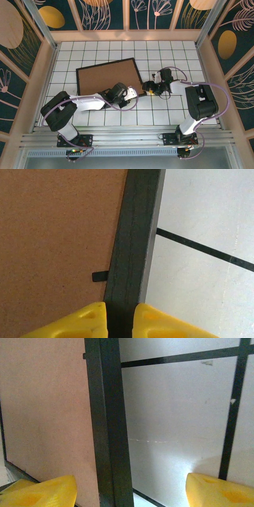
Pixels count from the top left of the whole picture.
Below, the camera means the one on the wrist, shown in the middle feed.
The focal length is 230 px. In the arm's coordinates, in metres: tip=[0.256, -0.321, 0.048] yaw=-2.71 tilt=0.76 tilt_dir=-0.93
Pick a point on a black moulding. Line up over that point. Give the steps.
Black moulding: pixel (138, 207)
Where the gripper would land: (116, 316)
Gap right in the picture ≈ 0.010 m
Gap up in the picture ≈ 0.044 m
Picture right, in the arm's axes = (cos(yaw), sin(yaw)) = (cos(-2.71), sin(-2.71)) = (-0.908, -0.418)
Picture up, in the arm's axes = (-sin(yaw), cos(yaw)) = (0.418, -0.908)
Move = gap right · picture right + gap up · picture up = 0.010 · (-0.908, -0.418) + 0.044 · (0.418, -0.908) = (0.009, -0.044) m
New position = tip + move = (0.256, -0.321) + (0.009, -0.044) = (0.265, -0.365) m
Length of the move = √(0.009² + (-0.044)²) = 0.045 m
Lined up already (within 0.02 m)? 0.045 ≥ 0.02, so no
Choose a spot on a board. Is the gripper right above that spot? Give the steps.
Board: pixel (26, 237)
Where the gripper would land: (116, 316)
Gap right in the picture ≈ -0.045 m
Gap up in the picture ≈ 0.035 m
Picture right, in the arm's axes = (cos(yaw), sin(yaw)) = (cos(-2.71), sin(-2.71)) = (-0.908, -0.418)
Picture up, in the arm's axes = (-sin(yaw), cos(yaw)) = (0.418, -0.908)
Move = gap right · picture right + gap up · picture up = -0.045 · (-0.908, -0.418) + 0.035 · (0.418, -0.908) = (0.055, -0.013) m
New position = tip + move = (0.256, -0.321) + (0.055, -0.013) = (0.311, -0.334) m
Length of the move = √(0.055² + (-0.013)²) = 0.057 m
Lined up (within 0.02 m)? 0.057 ≥ 0.02, so no
